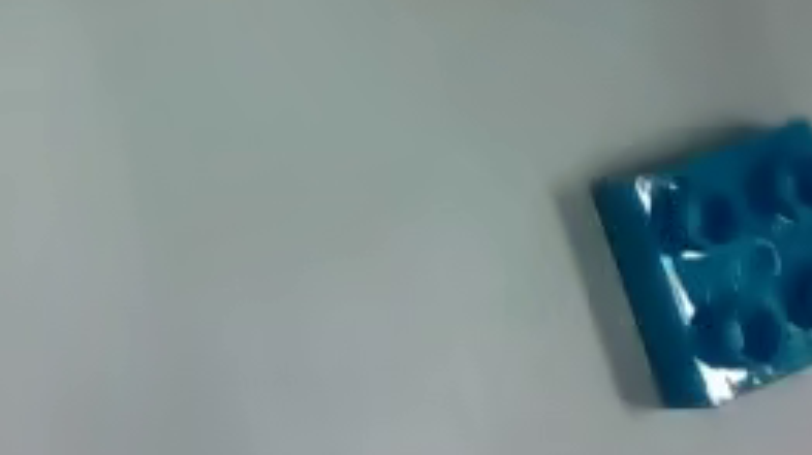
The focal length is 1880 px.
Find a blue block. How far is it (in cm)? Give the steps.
Pixel: (745, 280)
Opposite edges: (703, 152), (779, 375)
Span in pixels = √((779 − 703)² + (375 − 152)²) = 236 px
True span ≈ 3.0 cm
Distance from the camera = focal length × true span / span in pixels = 1880 × 3.0 / 236 = 23.9 cm
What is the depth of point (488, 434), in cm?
23.8
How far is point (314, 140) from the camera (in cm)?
23.5
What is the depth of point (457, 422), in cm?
23.6
